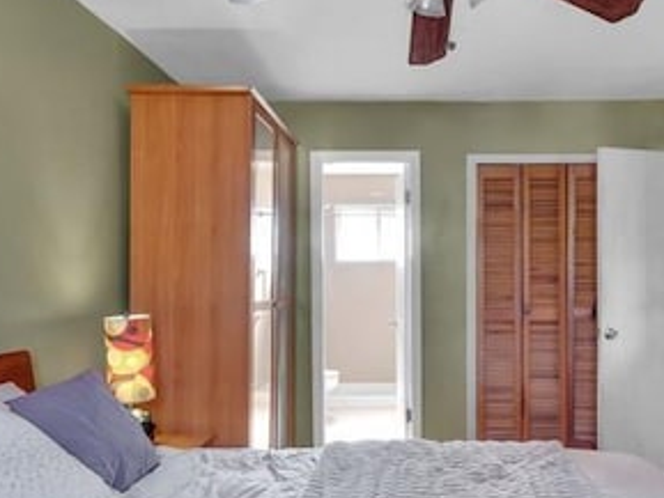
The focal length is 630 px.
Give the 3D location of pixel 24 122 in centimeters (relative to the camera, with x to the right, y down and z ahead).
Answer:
(-111, -45, 249)

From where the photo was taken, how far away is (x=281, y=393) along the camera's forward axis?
3.68 metres

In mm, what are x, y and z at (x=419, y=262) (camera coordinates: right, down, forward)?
(612, 104, 4176)

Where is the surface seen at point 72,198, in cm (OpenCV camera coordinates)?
(-106, -20, 279)

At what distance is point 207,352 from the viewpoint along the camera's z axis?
3.00 metres

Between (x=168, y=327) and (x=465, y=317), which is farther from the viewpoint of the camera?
(x=465, y=317)

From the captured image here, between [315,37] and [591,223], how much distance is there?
219cm

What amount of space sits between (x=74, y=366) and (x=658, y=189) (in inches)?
134

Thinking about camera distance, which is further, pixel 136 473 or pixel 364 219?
pixel 364 219

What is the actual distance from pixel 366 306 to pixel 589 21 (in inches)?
161

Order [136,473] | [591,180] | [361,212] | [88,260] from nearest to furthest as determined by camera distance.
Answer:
[136,473] < [88,260] < [591,180] < [361,212]

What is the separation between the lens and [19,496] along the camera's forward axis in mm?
1241

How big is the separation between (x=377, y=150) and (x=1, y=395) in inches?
112

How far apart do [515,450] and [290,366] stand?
2.27m

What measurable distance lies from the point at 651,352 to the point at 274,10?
2.95 metres

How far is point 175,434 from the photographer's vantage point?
294cm

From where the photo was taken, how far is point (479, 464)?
1.78 m

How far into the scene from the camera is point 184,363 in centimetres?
302

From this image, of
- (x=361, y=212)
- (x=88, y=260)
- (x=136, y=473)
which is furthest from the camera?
(x=361, y=212)

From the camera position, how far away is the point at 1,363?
7.30 feet

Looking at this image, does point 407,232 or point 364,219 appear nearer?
point 407,232

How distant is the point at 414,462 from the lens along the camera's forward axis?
1.81 m

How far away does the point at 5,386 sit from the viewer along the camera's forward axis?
2.08m
